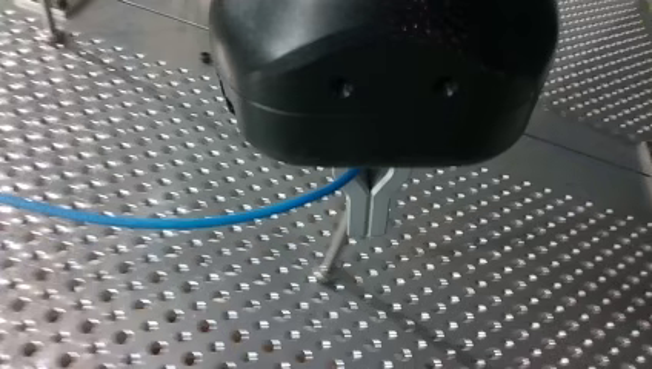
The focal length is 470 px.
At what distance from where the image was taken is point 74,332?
0.853 ft

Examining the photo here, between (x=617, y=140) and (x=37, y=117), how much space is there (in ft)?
1.773

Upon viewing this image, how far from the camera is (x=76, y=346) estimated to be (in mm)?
256

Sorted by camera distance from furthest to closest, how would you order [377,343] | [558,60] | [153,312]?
[558,60], [377,343], [153,312]

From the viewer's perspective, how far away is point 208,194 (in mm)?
336

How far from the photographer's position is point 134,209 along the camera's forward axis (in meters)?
0.317

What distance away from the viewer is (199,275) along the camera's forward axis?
0.296 meters

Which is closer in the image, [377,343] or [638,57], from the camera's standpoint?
[377,343]

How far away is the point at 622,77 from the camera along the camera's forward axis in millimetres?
578

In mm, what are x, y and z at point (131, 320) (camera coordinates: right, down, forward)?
(-115, 70, 271)

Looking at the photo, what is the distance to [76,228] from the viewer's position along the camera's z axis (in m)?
0.297

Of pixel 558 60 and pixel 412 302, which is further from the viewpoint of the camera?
pixel 558 60

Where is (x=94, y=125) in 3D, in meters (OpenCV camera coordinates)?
(-0.180, -0.056, 0.356)

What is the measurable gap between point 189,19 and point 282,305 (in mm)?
316

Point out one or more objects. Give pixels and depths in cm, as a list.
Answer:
- thin post (331, 257): 29.9 cm

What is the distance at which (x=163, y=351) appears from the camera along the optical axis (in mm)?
266

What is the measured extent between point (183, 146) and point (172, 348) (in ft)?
0.521

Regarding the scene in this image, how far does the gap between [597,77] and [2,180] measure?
610 millimetres
